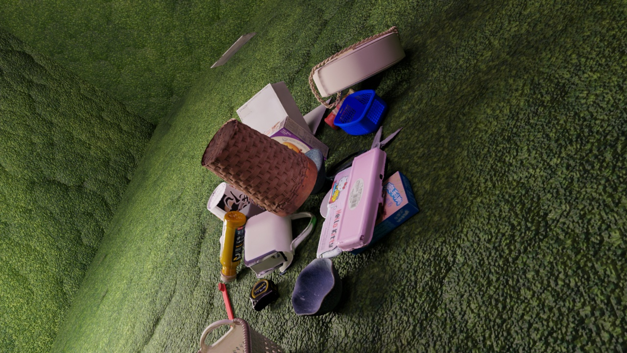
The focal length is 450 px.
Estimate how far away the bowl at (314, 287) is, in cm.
80.5
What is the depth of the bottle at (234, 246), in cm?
110.5
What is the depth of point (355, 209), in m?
0.816
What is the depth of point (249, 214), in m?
1.145
